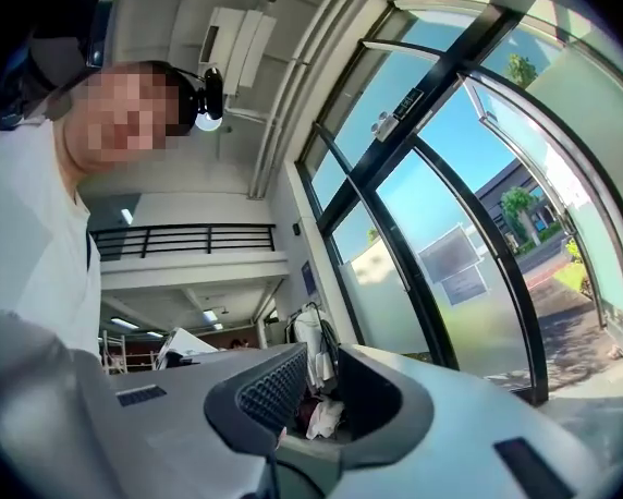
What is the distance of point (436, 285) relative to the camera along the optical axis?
1.127 m

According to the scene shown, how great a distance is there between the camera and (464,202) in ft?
2.969

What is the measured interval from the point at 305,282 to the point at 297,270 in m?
0.295

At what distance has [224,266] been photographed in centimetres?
259.6

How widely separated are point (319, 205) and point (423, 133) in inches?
69.14

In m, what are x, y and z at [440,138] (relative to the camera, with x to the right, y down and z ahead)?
(1.117, -0.999, 1.067)

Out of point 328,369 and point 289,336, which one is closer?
point 328,369

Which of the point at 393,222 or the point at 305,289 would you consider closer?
the point at 393,222

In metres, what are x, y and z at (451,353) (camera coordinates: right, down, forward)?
(1.134, 0.837, 0.926)

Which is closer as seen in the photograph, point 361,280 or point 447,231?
point 447,231

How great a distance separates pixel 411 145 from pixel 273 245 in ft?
9.602

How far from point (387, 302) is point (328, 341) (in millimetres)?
742

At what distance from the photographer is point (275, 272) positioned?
9.477 feet

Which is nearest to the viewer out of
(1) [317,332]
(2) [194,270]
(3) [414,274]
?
(3) [414,274]

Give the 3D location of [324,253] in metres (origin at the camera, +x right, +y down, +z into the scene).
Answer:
(0.174, 0.053, 2.283)

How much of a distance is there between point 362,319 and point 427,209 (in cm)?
143.0

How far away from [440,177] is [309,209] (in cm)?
187.6

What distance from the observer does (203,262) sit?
243.5 centimetres

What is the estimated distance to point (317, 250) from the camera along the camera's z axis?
2263mm

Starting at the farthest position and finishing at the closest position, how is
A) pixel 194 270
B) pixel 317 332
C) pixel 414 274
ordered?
1. pixel 194 270
2. pixel 317 332
3. pixel 414 274

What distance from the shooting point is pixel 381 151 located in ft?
4.739

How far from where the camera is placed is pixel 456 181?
0.945 m

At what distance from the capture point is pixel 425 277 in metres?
1.215
